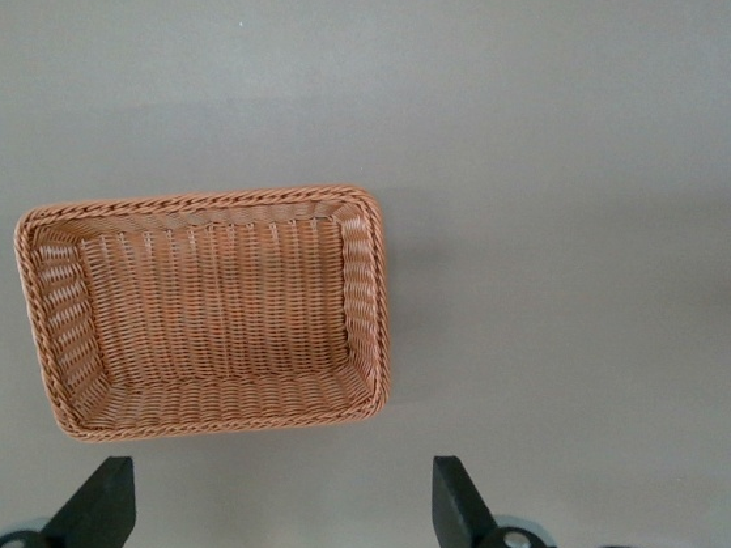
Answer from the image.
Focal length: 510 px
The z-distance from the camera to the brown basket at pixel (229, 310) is 0.55m.
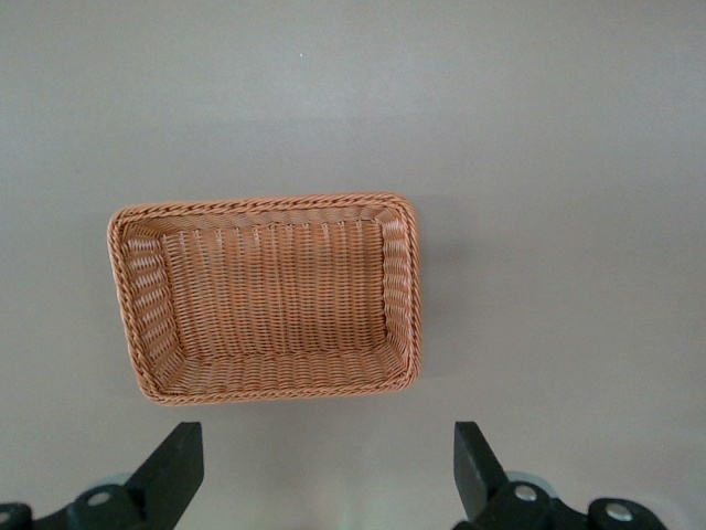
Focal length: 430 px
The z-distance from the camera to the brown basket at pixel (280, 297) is 0.55m.
